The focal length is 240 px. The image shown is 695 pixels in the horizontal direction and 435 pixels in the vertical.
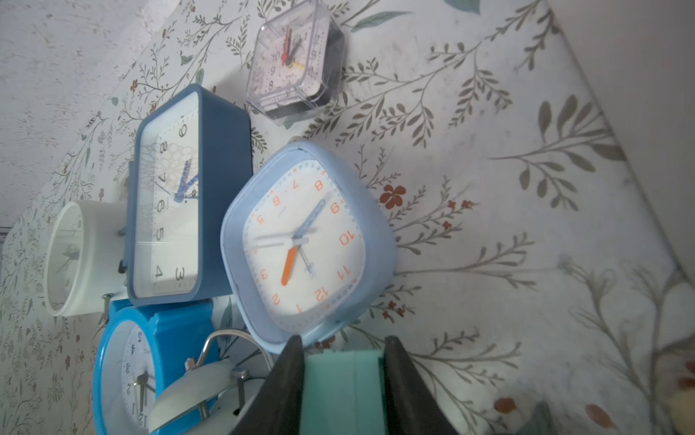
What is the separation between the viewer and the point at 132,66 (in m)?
0.344

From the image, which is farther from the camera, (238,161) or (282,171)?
(238,161)

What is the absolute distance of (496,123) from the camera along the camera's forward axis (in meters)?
0.122

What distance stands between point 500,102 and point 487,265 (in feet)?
0.249

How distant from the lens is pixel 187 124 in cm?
19.7

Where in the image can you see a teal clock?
(340,392)

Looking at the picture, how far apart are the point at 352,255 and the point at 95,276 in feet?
0.806

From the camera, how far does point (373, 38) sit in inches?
6.40

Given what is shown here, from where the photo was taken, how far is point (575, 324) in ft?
0.326

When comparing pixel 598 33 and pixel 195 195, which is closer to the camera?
pixel 598 33

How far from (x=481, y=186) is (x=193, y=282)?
0.634 feet

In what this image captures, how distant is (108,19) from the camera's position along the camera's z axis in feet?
1.076

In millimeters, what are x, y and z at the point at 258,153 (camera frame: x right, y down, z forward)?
(-70, -45, 199)

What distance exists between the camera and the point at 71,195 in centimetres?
39.5

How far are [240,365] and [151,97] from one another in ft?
1.034

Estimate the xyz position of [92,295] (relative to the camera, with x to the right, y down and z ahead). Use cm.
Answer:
(-22.6, 6.9, 21.8)

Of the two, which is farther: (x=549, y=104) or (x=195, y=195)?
(x=195, y=195)

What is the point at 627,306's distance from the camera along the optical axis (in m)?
0.093
